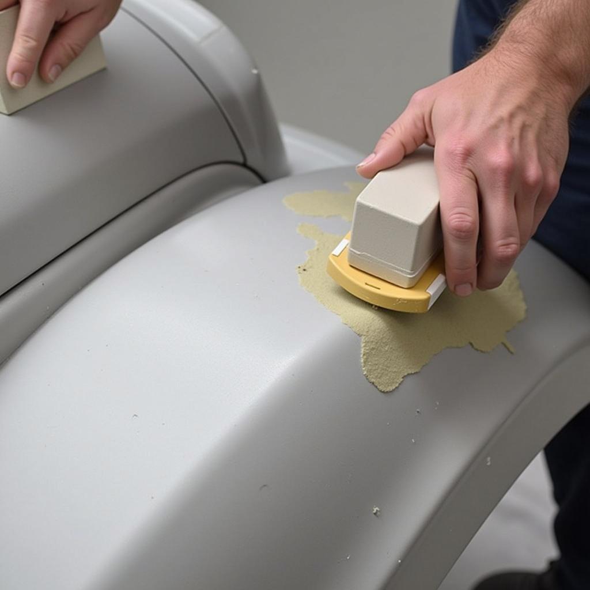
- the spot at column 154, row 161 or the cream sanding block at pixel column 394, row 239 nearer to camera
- the cream sanding block at pixel column 394, row 239
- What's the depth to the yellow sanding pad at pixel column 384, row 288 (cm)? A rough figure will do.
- 76cm
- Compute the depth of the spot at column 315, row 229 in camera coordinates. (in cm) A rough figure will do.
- 84cm
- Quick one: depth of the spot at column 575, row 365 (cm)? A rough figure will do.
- 85cm
